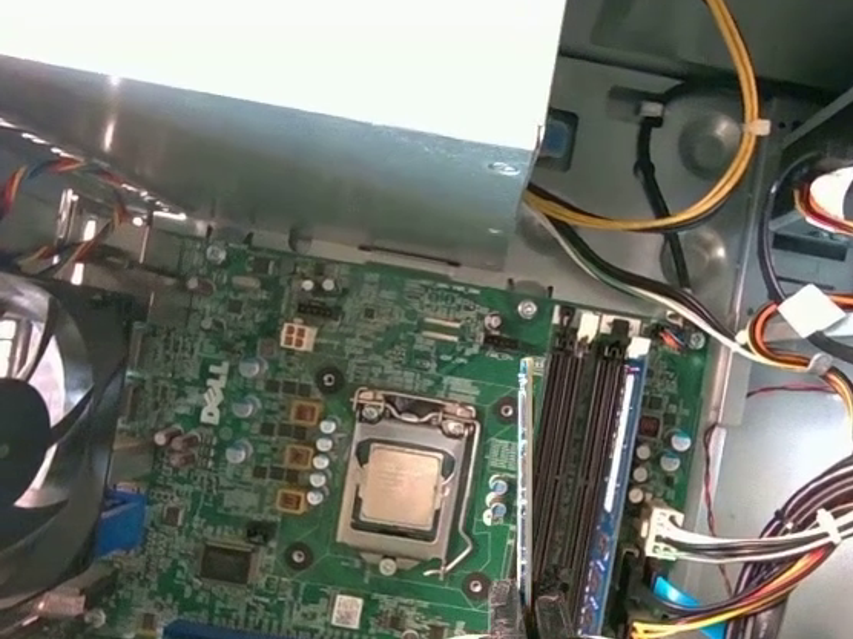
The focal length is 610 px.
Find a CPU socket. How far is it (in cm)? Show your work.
Location: (410, 458)
Endpoints: (398, 564), (420, 397)
Size in pixels = sqrt((420 - 398)^2 + (564 - 397)^2) = 168 px
Physical size ≈ 7.0 cm
Depth = focal length * physical size / size in pixels = 610 * 7.0 / 168 = 25.4 cm
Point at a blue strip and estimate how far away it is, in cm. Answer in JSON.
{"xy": [189, 632], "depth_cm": 24.6}
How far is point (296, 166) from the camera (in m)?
0.155
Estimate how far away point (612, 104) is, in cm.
26.9
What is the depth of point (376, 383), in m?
0.256
